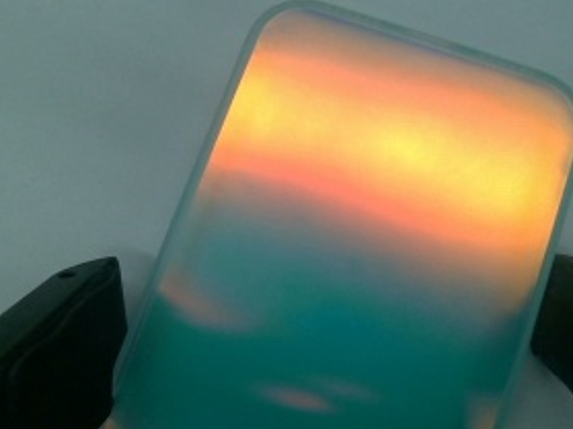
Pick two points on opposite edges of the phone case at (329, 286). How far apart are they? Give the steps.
Real size ≈ 7.3 cm
Edge pixels: (166, 236), (525, 347)
Size in pixels = √((525 - 166)² + (347 - 236)²) = 376 px
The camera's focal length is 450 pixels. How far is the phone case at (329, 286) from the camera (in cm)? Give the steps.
Depth = focal length × real size / size in pixels = 450 × 7.3 / 376 = 8.7 cm
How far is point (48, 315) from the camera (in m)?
0.066
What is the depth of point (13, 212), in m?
0.101
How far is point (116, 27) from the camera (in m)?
0.106
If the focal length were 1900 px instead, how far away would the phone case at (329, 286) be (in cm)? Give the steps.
Depth = focal length × real size / size in pixels = 1900 × 7.3 / 376 = 36.9 cm
